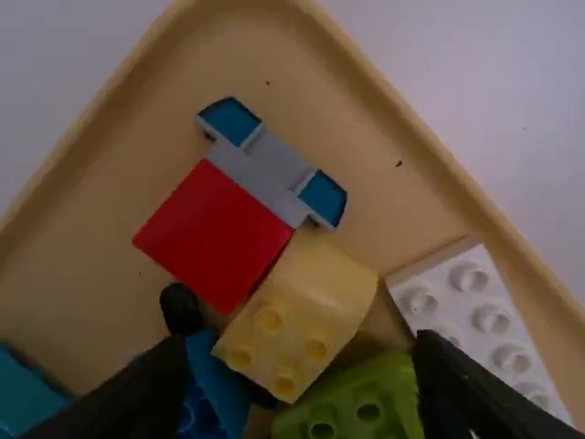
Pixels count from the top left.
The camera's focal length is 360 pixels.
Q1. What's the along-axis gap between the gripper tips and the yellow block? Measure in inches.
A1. Roughly 0.5 inches

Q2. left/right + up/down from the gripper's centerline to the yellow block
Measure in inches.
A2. Right by 0.0 inches, up by 0.2 inches

